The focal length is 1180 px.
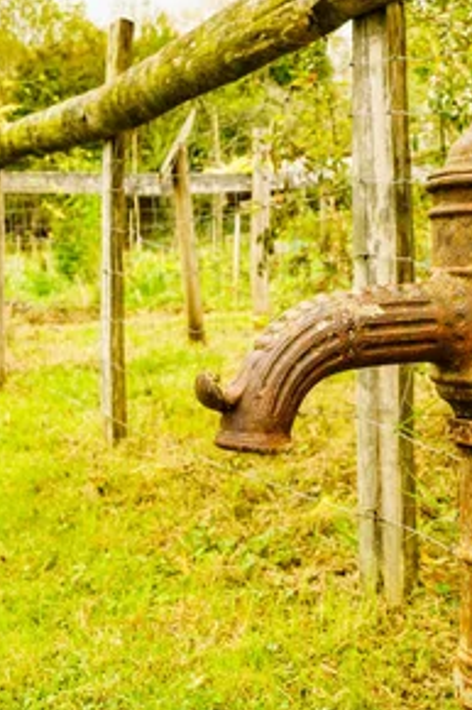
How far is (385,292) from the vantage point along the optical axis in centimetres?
127

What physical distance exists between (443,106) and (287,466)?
1722 mm

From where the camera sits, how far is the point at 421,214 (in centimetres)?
485

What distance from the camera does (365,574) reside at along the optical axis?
137 inches

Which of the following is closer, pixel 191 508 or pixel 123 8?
pixel 191 508

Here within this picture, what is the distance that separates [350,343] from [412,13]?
3735 millimetres

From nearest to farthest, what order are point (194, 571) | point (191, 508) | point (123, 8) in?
point (194, 571), point (191, 508), point (123, 8)

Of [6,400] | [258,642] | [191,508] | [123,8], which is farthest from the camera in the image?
[123,8]

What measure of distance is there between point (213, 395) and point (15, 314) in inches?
444

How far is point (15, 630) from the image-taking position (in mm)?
3559

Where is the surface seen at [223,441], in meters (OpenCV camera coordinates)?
(-0.01, 0.09, 1.20)

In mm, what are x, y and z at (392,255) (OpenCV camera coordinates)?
(444, -281, 3310)

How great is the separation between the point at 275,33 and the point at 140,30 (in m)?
17.5

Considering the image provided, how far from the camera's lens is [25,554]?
14.0 ft

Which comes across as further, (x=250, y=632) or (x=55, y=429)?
(x=55, y=429)

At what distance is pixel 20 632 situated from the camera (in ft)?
11.5

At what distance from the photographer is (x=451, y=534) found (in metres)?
3.66

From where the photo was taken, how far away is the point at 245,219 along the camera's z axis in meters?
14.5

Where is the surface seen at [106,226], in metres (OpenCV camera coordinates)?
(-0.68, -0.68, 6.28)

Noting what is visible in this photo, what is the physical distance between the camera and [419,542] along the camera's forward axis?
3.62 m

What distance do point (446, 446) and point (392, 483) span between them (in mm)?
826

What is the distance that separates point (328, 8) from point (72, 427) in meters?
3.59

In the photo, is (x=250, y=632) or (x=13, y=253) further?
(x=13, y=253)
